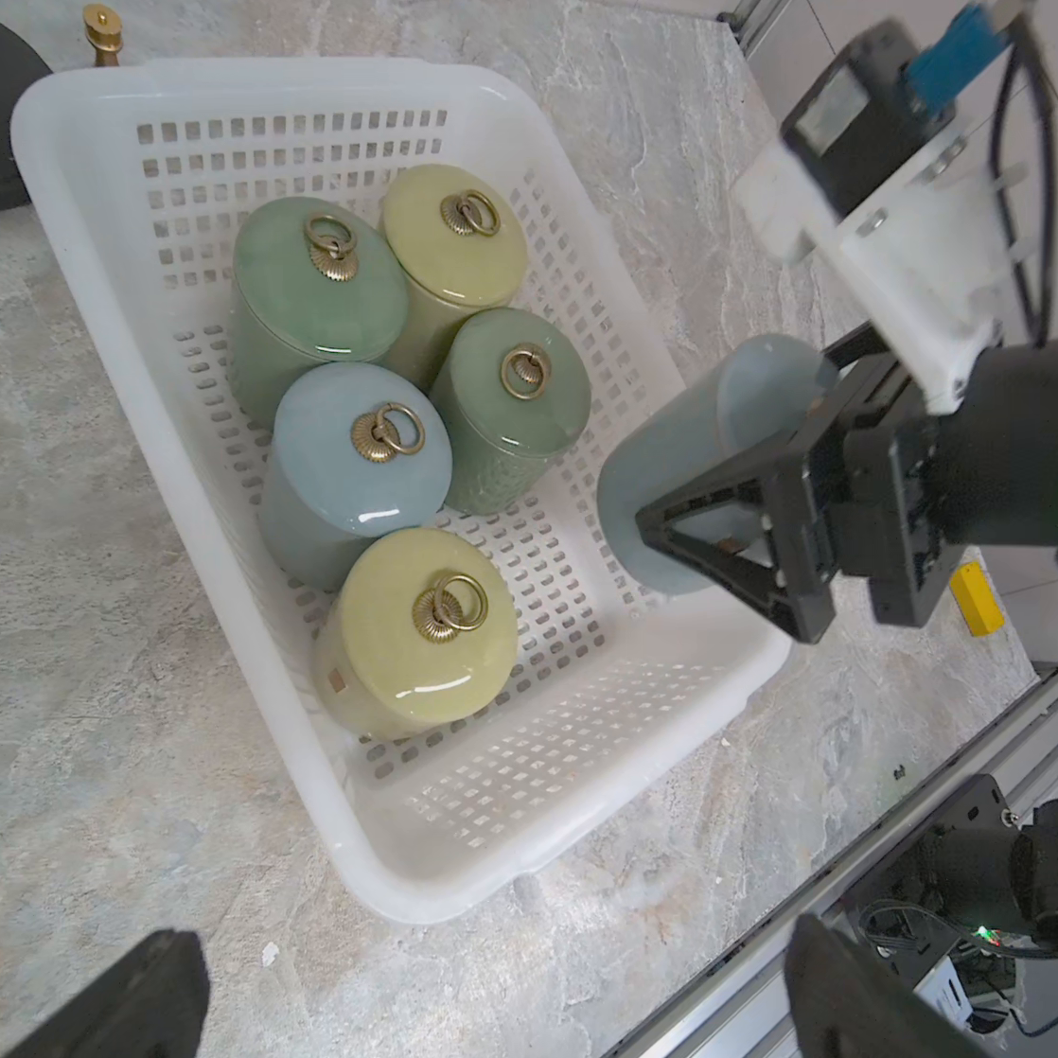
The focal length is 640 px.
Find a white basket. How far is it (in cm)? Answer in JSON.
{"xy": [156, 149], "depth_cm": 28.7}
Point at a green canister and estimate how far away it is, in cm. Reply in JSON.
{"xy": [320, 280], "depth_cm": 29.0}
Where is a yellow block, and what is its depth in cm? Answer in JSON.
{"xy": [982, 615], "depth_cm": 56.4}
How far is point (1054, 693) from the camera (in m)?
0.585
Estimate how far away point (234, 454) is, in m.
0.346
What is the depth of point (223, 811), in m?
0.299
